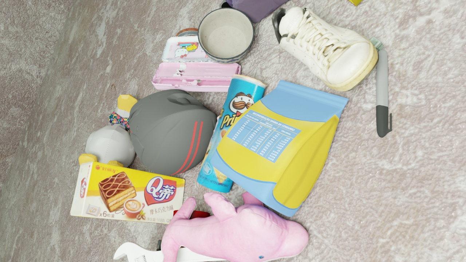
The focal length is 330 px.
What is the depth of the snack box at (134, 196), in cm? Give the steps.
Opposite edges: (75, 187), (183, 200)
Actual size across the line of sight ≈ 23.8 cm
Apparent size = √((183 − 75)² + (200 − 187)²) = 109 px
Depth = focal length × actual size / apparent size = 330 × 23.8 / 109 = 72.1 cm
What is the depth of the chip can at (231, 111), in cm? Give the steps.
Opposite edges: (250, 77), (211, 189)
Actual size across the line of sight ≈ 23.8 cm
Apparent size = √((250 − 211)² + (189 − 77)²) = 119 px
Depth = focal length × actual size / apparent size = 330 × 23.8 / 119 = 66.0 cm
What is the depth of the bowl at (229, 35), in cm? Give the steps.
Opposite edges: (197, 35), (254, 35)
Actual size across the line of sight ≈ 11.9 cm
Apparent size = 254 − 197 = 57 px
Depth = focal length × actual size / apparent size = 330 × 11.9 / 57 = 68.9 cm
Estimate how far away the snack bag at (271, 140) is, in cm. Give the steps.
Opposite edges: (329, 93), (265, 205)
Actual size across the line of sight ≈ 21.8 cm
Apparent size = √((329 − 265)² + (205 − 93)²) = 129 px
Depth = focal length × actual size / apparent size = 330 × 21.8 / 129 = 55.8 cm
